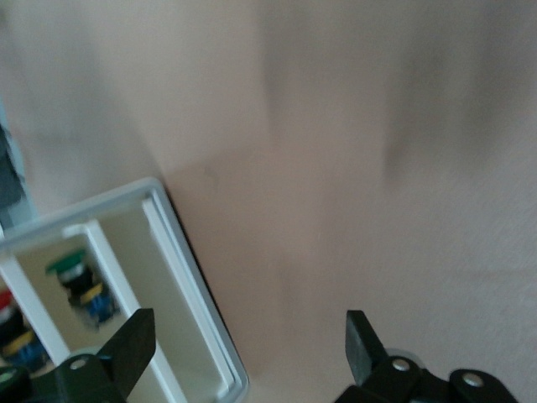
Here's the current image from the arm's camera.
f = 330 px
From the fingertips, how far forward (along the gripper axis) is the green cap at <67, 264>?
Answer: ~0.147 meters
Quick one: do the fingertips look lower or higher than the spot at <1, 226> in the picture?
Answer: lower
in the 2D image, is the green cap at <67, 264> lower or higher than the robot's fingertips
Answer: higher
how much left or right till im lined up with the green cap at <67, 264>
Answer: 0.187 meters left
